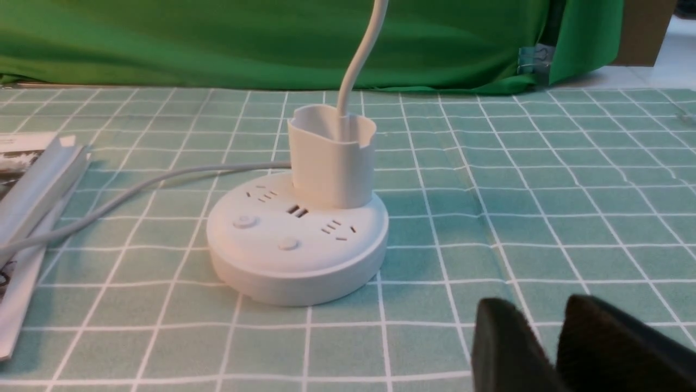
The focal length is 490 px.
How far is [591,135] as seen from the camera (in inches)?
20.52

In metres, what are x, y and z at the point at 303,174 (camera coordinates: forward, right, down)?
(0.374, -0.042, -0.023)

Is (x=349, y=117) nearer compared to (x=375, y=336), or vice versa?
(x=375, y=336)

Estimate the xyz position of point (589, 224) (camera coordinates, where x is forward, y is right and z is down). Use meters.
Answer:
(0.399, 0.186, 0.015)

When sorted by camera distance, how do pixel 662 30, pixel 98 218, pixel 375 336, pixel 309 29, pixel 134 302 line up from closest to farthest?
1. pixel 375 336
2. pixel 134 302
3. pixel 98 218
4. pixel 309 29
5. pixel 662 30

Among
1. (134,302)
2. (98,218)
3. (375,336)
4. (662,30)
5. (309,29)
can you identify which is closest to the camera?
(375,336)

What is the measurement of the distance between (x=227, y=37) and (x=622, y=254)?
49.4 cm

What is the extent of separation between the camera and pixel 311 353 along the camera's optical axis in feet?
0.97

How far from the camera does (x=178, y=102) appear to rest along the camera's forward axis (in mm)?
599

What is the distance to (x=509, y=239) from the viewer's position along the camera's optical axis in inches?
15.12

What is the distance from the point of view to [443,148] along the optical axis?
505 millimetres

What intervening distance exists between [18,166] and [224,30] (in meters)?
0.29

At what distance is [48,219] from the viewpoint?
1.299ft

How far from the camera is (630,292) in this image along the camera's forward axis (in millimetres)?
335

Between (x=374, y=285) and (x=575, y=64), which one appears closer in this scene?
(x=374, y=285)

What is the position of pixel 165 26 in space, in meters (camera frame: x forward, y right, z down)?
(0.603, -0.234, -0.216)

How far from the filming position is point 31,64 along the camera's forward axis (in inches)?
24.96

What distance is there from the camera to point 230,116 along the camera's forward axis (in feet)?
1.87

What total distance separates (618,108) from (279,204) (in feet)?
1.42

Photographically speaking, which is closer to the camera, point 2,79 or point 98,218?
point 98,218

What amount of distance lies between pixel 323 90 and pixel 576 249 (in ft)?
1.24

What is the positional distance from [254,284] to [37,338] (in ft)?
0.45

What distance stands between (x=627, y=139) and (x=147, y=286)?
47.4 centimetres
